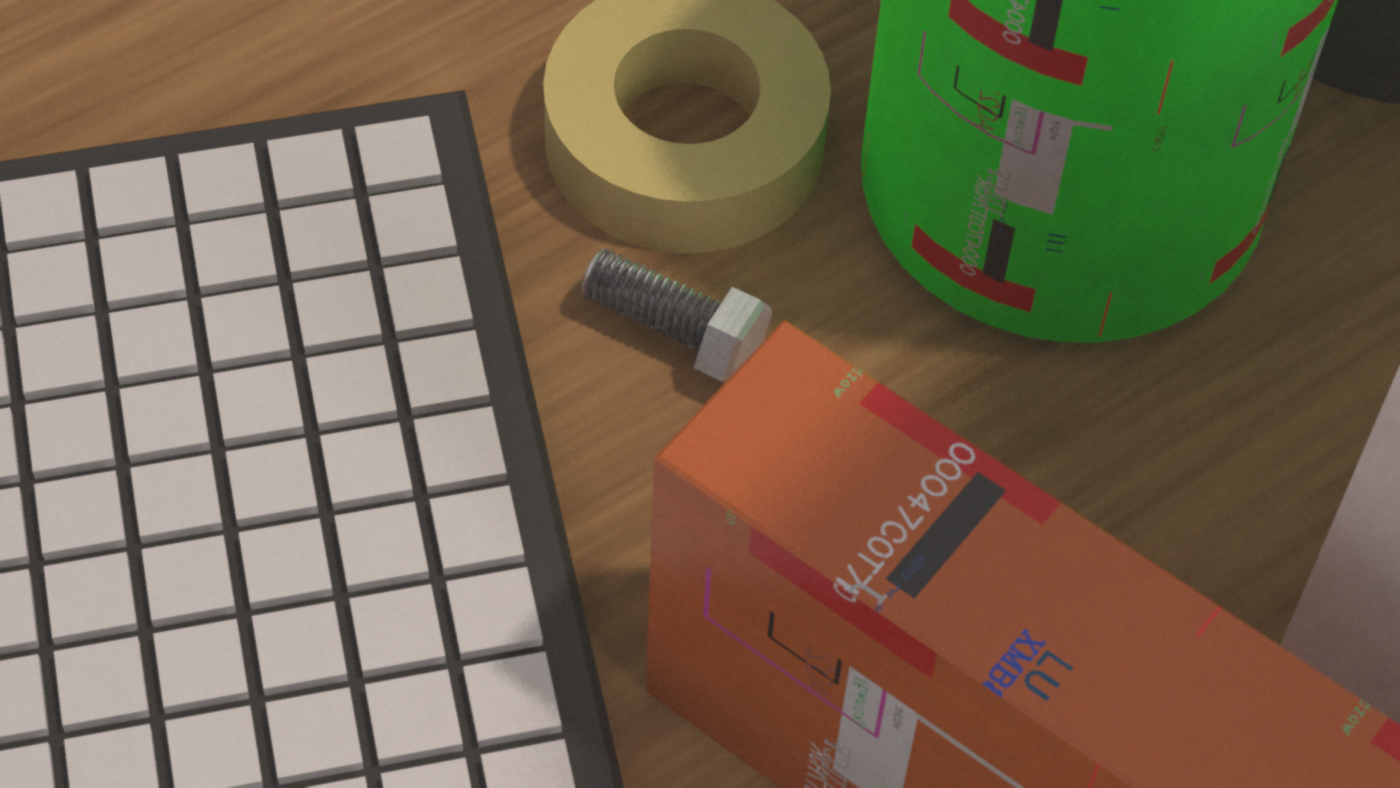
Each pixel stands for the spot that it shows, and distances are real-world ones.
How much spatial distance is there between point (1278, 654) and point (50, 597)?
0.236 meters

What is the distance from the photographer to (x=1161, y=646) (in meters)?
0.482

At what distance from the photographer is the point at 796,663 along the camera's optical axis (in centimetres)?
52.0

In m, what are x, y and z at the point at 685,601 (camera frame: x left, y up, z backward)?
(0.003, -0.038, -0.532)

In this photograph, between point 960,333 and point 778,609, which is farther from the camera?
point 960,333

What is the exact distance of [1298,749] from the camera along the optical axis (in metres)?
0.473

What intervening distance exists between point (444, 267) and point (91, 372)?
76mm

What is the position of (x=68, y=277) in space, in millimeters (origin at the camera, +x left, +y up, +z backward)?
(131, 24, -604)

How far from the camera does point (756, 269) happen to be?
24.84 inches

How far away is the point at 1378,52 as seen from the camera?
648 mm

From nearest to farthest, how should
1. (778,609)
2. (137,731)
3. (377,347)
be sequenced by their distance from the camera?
(778,609) → (137,731) → (377,347)

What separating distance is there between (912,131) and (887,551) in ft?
0.421

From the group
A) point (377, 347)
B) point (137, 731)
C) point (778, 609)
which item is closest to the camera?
point (778, 609)

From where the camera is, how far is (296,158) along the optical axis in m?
0.622

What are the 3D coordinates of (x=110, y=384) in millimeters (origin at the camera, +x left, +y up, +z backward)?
(120, 2, -593)

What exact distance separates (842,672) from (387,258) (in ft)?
0.509

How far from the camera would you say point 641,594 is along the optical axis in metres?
0.587

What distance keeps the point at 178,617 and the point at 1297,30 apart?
9.49 inches

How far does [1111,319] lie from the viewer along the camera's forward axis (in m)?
0.609

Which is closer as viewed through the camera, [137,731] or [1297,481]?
[137,731]

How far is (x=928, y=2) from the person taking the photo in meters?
0.558

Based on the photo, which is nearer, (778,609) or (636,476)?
(778,609)

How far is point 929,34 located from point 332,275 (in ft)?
0.451
